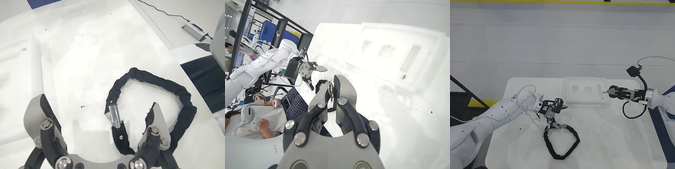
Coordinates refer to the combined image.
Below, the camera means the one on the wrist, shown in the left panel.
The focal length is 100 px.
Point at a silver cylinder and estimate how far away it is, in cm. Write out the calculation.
Pixel: (114, 116)
Edges: (112, 104), (117, 128)
Size in the image = sqrt((117 - 112)**2 + (128 - 104)**2) = 25 px
Physical size ~ 4.8 cm
Distance from the camera = focal length * physical size / size in the image = 100 * 4.8 / 25 = 19.2 cm
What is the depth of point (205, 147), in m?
0.189
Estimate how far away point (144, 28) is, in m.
0.331
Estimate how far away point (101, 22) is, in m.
0.355
